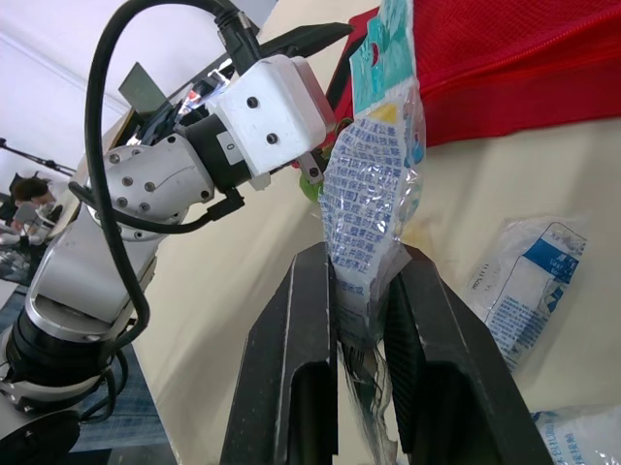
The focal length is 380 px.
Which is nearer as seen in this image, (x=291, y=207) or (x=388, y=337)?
(x=388, y=337)

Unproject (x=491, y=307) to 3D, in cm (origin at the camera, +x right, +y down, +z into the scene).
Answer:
(7.5, 3.2, 15.8)

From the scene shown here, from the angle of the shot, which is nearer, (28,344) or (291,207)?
(28,344)

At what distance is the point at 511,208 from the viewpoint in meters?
0.184

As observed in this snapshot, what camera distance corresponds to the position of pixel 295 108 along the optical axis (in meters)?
0.186

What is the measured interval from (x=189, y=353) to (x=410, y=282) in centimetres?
31.5

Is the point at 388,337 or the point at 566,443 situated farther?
the point at 566,443

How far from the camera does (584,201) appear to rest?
6.37 inches

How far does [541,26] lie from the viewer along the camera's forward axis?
201 mm

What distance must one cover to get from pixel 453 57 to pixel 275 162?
13.6 centimetres

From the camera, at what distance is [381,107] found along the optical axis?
7.6 centimetres

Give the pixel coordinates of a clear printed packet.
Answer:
(374, 166)

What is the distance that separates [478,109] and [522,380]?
0.487 ft

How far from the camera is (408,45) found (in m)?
0.076

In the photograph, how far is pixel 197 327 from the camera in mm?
348

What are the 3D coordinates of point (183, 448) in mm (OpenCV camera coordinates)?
(-96, 161, 279)

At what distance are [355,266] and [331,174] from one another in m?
0.021

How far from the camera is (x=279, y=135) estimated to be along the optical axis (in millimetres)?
197
